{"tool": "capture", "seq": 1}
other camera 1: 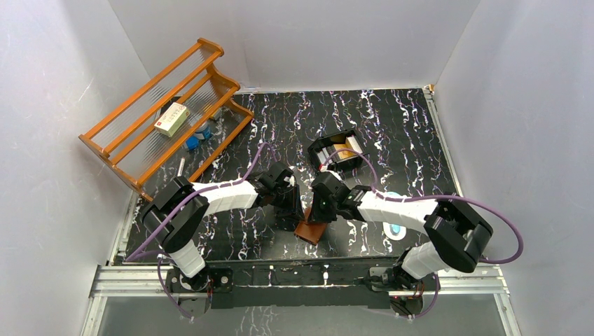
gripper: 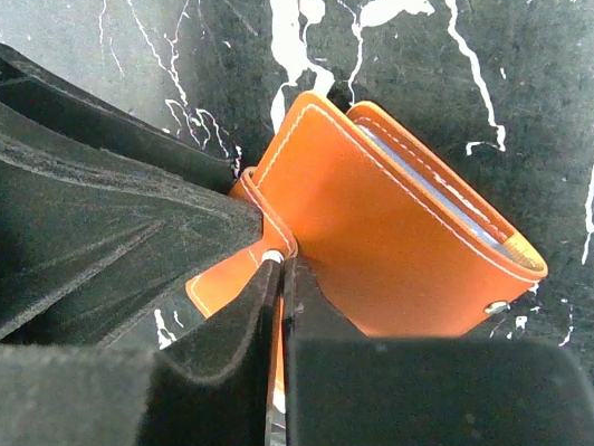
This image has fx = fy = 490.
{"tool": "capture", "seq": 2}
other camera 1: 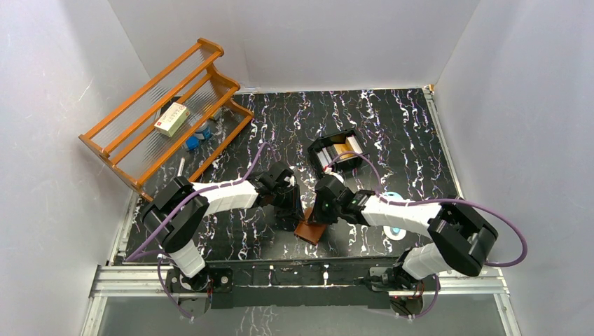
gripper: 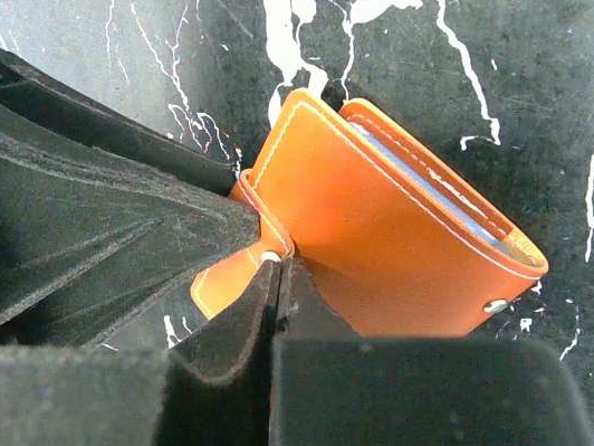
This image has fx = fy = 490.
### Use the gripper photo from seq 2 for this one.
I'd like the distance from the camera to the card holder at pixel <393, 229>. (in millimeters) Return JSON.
{"answer_mm": 130}

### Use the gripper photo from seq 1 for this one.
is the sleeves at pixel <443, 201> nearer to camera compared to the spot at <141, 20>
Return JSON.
{"answer": true}

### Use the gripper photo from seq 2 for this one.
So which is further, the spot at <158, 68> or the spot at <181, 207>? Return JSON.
{"answer": "spot at <158, 68>"}

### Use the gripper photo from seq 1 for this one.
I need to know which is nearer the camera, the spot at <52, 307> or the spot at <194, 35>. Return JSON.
{"answer": "spot at <52, 307>"}

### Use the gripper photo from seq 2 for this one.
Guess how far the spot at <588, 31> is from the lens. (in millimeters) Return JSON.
{"answer_mm": 103}

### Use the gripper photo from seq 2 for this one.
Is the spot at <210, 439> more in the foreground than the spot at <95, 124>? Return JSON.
{"answer": true}

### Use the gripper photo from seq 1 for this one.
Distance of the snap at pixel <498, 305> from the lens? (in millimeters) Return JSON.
{"answer_mm": 130}

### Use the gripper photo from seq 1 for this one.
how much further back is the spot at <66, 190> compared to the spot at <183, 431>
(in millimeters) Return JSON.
{"answer_mm": 65}

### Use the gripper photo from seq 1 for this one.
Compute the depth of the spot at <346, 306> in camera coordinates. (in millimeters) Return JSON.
{"answer_mm": 152}

